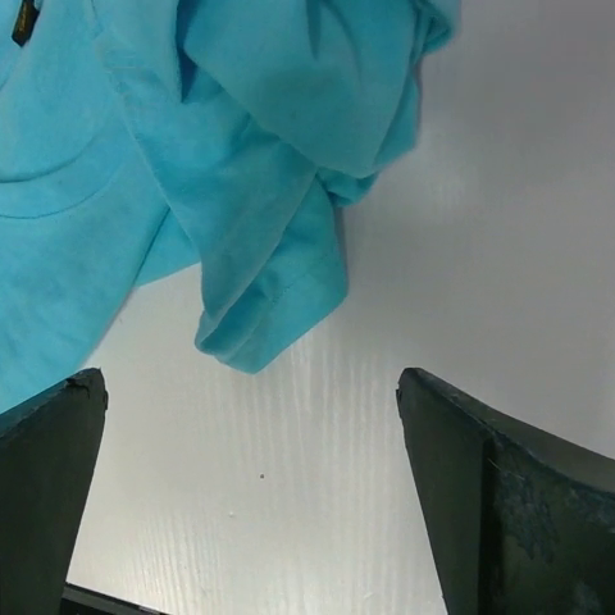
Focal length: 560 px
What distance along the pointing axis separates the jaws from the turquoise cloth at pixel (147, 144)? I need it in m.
about 0.091 metres

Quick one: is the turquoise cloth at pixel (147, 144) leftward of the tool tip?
yes

